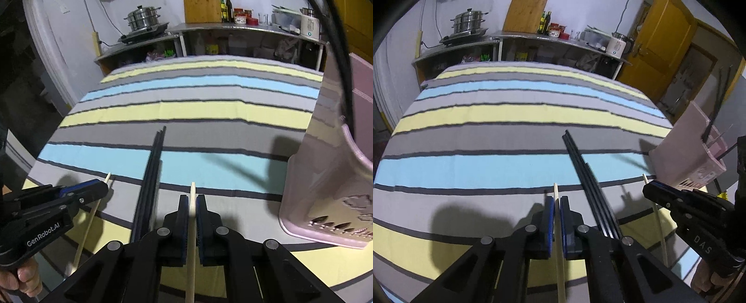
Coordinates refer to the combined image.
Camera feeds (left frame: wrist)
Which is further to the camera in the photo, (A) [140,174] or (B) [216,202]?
(A) [140,174]

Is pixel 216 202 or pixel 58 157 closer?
pixel 216 202

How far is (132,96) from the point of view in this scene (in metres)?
0.315

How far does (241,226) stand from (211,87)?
0.799 feet

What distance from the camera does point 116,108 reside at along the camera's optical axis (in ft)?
0.976

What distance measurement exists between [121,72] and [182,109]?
35.8 cm

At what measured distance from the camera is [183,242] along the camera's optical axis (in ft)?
0.231

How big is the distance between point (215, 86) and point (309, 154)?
22.4cm

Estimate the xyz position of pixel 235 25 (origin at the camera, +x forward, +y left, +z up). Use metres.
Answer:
(0.788, -0.321, 0.854)

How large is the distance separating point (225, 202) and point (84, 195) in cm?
13.8

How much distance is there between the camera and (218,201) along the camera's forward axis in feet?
0.484

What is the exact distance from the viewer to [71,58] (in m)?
0.803

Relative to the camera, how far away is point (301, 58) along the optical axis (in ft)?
3.202

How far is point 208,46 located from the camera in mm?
1141

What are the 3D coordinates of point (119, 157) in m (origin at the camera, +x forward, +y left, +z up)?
(0.209, 0.093, -0.008)

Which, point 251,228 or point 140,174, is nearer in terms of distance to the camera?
point 251,228

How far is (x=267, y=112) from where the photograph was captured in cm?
21.4

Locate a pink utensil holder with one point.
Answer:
(346,183)
